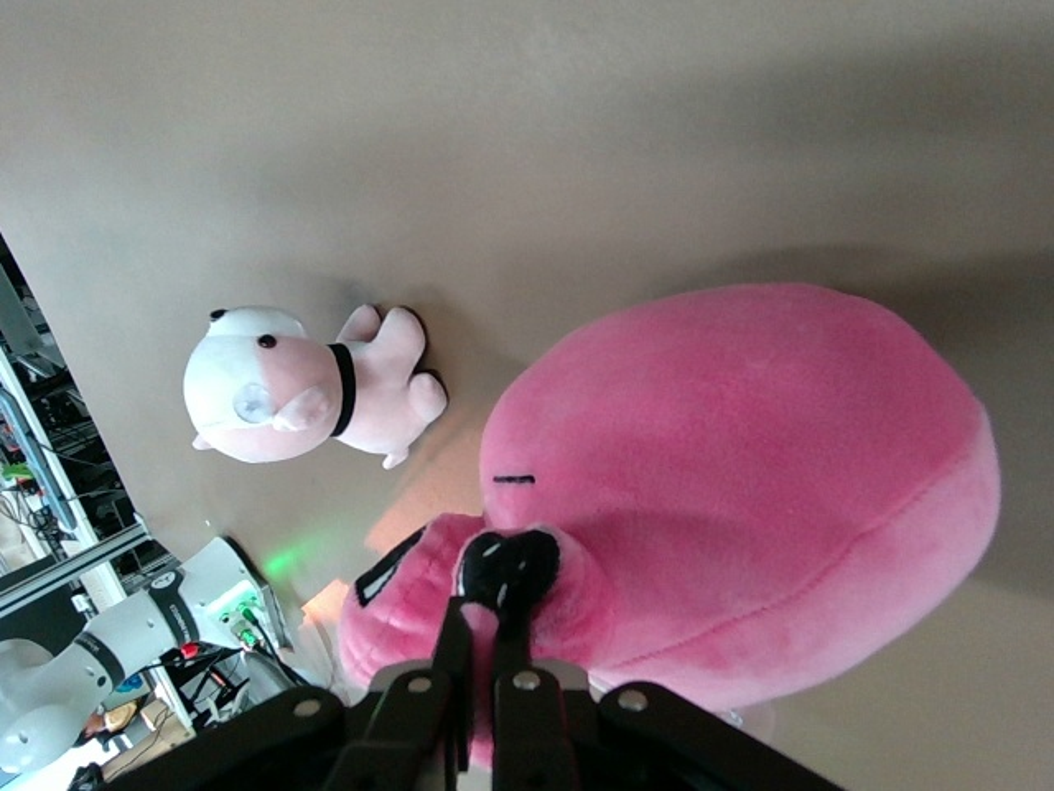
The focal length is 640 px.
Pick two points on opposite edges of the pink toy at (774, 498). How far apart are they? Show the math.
Actual size: about 14.4 cm
Edges: (480, 475), (994, 516)
Apparent size = sqrt((994 - 480)^2 + (516 - 475)^2) = 516 px
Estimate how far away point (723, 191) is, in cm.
30.9
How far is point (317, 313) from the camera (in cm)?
61.1
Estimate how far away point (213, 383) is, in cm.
42.1
